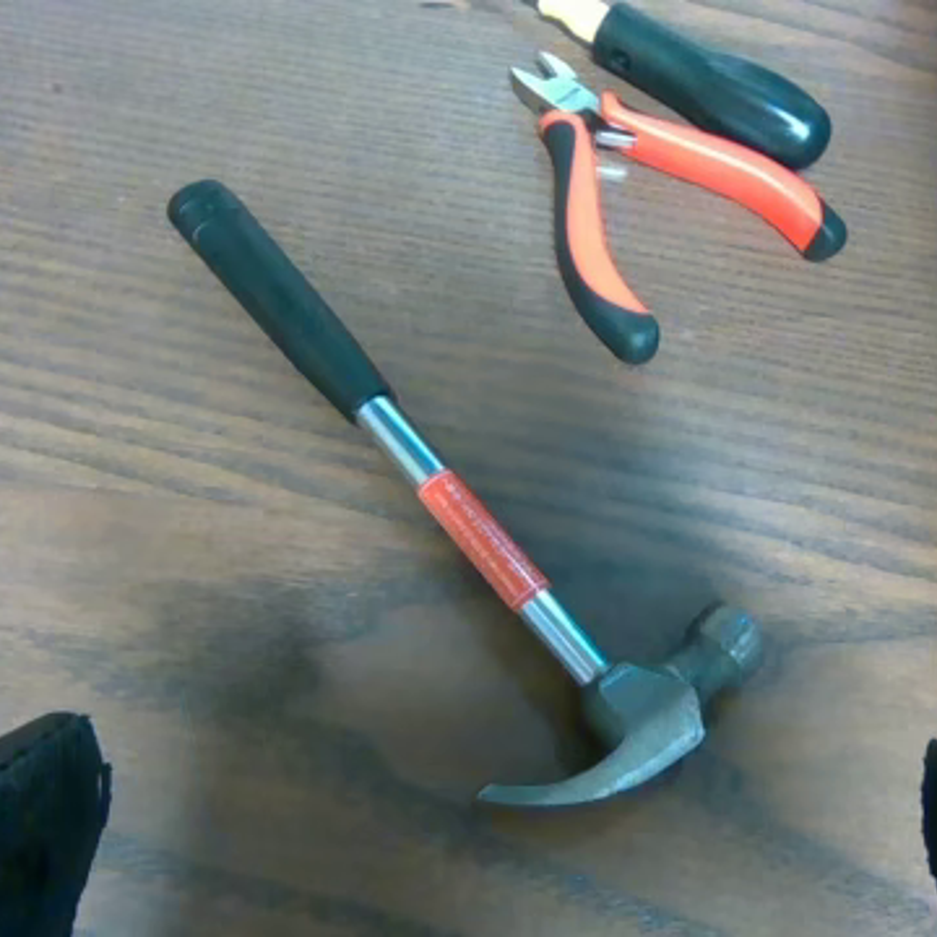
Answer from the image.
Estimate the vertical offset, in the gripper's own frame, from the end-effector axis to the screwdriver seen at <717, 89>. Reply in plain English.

The end-effector-frame vertical offset from the gripper line to the screwdriver seen at <717, 89> comes out to 6.4 cm up.

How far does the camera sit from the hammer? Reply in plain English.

In this image, the depth of the hammer is roughly 16.6 cm.

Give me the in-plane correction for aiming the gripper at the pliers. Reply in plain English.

The lateral and vertical move bringing the gripper in line with the pliers is 1.9 cm to the right and 5.6 cm up.

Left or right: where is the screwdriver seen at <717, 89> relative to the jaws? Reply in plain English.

To line up with the screwdriver seen at <717, 89>, the gripper must shift right.

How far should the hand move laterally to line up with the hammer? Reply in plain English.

The TCP must translate sideways to align with the hammer, by 2.5 cm to the right.

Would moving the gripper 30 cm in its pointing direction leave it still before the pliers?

No

